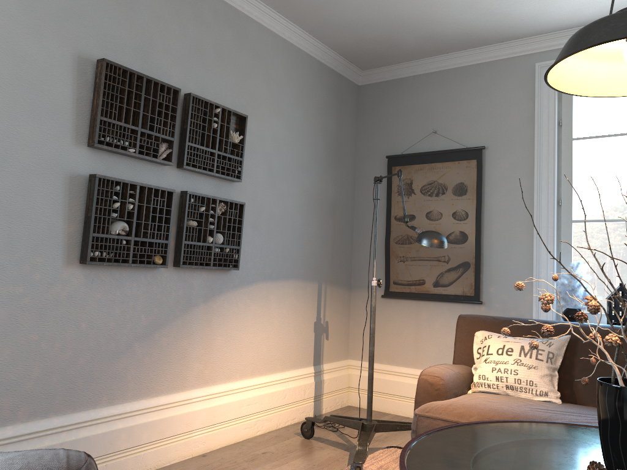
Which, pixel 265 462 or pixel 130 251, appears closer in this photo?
pixel 130 251

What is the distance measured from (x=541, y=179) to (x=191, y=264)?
7.86 ft

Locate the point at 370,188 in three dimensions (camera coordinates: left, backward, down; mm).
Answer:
(-466, -4470, -352)

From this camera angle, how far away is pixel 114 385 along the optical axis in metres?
2.63

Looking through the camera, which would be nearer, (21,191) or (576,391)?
(21,191)

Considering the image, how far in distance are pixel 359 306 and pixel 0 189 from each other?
9.42 ft

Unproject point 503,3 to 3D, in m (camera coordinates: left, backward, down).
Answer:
(-1.16, -3.33, -1.40)

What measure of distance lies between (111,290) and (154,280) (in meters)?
0.26

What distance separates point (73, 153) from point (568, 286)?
115 inches

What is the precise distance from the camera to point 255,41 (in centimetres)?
351

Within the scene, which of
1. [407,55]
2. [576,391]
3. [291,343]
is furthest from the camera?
[407,55]

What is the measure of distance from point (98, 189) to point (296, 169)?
1.64m

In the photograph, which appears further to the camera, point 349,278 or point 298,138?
point 349,278

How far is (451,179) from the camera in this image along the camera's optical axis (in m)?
4.04

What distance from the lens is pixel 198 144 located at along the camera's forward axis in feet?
9.90

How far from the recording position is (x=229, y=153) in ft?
10.6

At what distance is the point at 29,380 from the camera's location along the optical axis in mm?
2287

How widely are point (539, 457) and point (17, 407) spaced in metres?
2.01

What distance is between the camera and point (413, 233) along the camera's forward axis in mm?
4168

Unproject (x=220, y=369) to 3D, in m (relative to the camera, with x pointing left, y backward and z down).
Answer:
(0.55, -3.22, 0.82)

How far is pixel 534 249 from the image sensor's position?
12.0 ft

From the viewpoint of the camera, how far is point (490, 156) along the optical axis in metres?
3.93

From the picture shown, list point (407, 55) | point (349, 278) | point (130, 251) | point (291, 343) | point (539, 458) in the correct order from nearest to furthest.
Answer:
point (539, 458) < point (130, 251) < point (291, 343) < point (407, 55) < point (349, 278)
